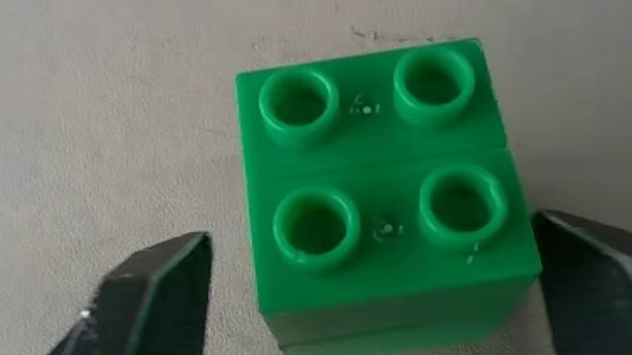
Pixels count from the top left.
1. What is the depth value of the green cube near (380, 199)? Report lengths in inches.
It's 3 in away.
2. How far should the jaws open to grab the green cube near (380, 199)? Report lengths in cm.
My estimate is 3 cm.
